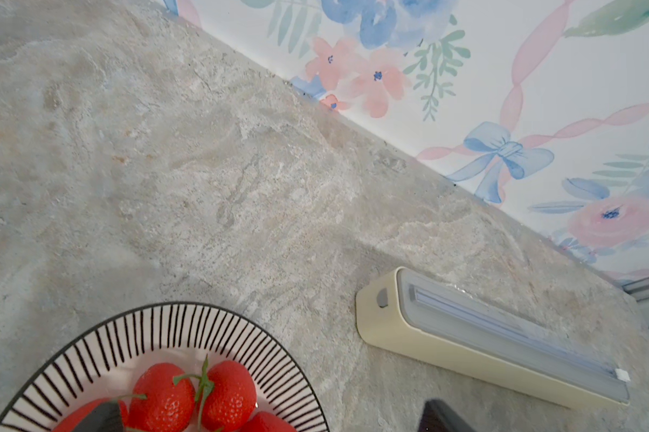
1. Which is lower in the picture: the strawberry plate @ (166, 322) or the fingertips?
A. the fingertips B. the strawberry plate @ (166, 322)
A
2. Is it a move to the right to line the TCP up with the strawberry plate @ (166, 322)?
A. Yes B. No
B
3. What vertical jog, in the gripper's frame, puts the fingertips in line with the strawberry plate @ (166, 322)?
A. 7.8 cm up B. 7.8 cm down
B
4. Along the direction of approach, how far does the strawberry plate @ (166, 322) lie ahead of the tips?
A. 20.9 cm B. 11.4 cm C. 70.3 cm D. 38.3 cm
B
